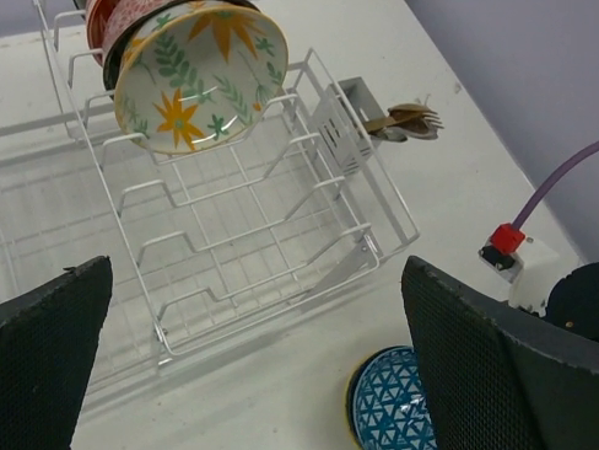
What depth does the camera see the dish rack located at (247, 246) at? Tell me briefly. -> Roughly 579 millimeters from the viewpoint.
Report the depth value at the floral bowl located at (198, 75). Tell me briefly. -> Estimated at 354 millimeters.
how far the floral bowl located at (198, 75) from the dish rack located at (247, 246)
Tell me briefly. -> About 264 millimeters apart.
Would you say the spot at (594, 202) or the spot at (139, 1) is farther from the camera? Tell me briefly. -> The spot at (594, 202) is more distant.
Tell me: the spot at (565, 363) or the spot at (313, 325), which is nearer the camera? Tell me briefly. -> It looks like the spot at (565, 363) is nearer.
